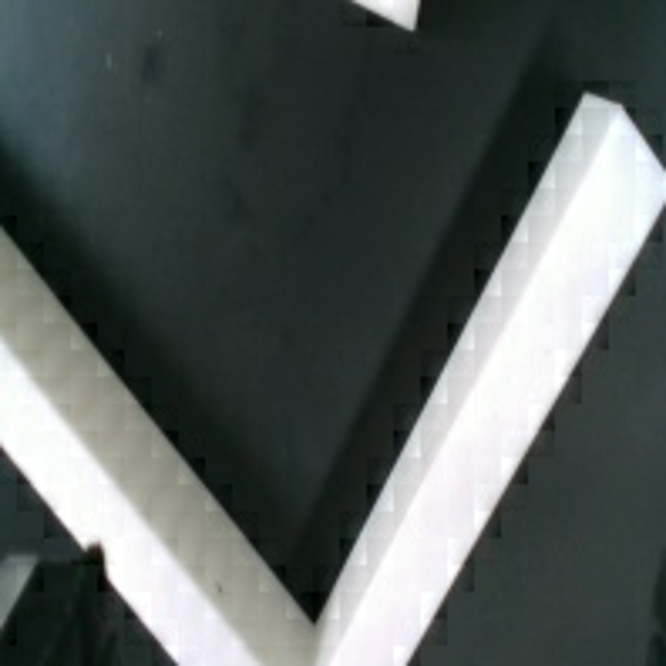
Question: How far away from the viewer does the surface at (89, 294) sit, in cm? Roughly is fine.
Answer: Roughly 20 cm from the viewpoint.

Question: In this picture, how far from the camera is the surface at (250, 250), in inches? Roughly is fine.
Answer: Somewhere near 8 in.

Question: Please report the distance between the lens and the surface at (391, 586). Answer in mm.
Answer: Somewhere near 179 mm.

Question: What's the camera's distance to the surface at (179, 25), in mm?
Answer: The surface at (179, 25) sits about 181 mm away.

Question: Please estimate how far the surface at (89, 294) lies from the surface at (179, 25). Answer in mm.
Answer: Around 68 mm, point to point.

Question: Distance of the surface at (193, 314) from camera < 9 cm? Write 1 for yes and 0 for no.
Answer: 0

